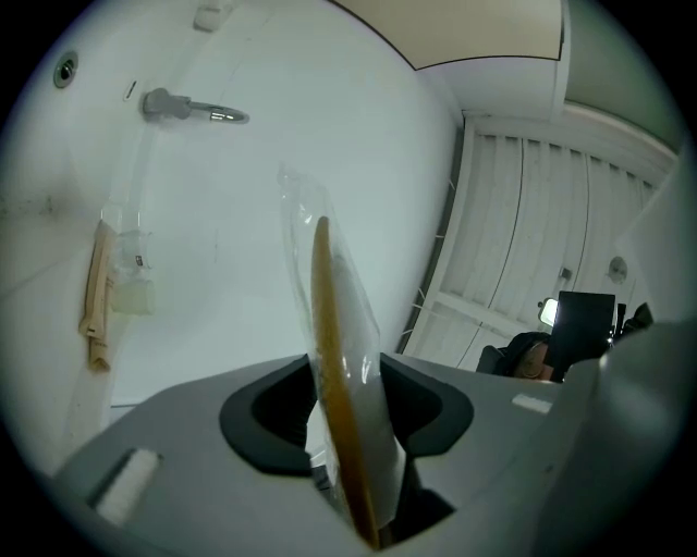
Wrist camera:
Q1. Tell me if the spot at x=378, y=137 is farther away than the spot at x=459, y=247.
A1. No.

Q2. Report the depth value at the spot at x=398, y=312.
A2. 144 cm.

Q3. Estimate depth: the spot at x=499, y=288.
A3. 122 cm.

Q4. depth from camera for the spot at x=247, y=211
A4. 41 cm.

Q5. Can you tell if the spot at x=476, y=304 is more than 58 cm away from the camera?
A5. Yes.

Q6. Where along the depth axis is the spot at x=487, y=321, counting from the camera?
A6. 122 cm.

